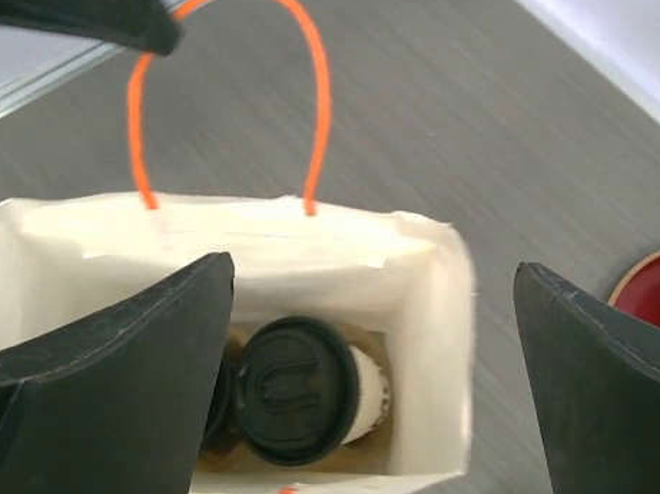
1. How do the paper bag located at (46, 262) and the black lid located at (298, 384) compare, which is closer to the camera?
paper bag
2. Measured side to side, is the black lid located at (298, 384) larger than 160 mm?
No.
